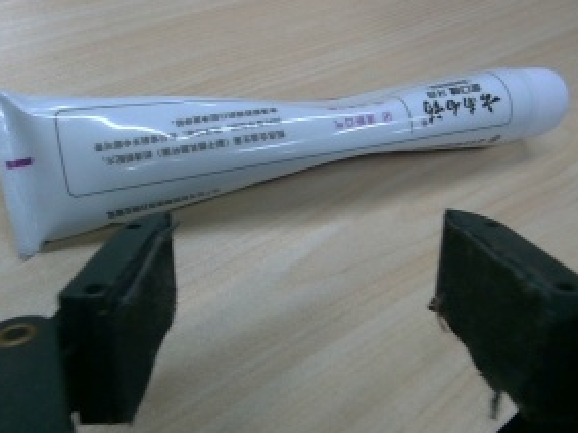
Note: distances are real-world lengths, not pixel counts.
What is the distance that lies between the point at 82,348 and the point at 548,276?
0.072 metres

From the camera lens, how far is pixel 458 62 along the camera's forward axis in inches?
8.41

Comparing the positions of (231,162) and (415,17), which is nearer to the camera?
(231,162)

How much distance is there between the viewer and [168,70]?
171 mm

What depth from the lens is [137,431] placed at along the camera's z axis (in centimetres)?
10.7

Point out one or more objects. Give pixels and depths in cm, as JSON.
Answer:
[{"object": "tube", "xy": [250, 137], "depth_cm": 13.1}]

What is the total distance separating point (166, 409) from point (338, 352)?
0.049 meters

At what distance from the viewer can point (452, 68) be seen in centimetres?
21.0

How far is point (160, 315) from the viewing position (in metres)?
0.084

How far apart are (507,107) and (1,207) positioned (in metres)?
0.170

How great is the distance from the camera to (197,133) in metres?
0.128

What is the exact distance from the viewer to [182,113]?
129 mm

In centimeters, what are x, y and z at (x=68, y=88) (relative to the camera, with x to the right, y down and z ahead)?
(-8.0, -4.6, 15.6)

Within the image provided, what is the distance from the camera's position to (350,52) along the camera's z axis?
0.200 metres

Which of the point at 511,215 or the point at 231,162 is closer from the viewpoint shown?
the point at 231,162

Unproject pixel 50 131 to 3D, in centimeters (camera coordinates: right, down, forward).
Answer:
(-6.6, -2.3, 11.9)

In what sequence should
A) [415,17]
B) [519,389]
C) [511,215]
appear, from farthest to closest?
[415,17]
[511,215]
[519,389]

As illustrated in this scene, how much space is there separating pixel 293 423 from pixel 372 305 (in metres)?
0.043
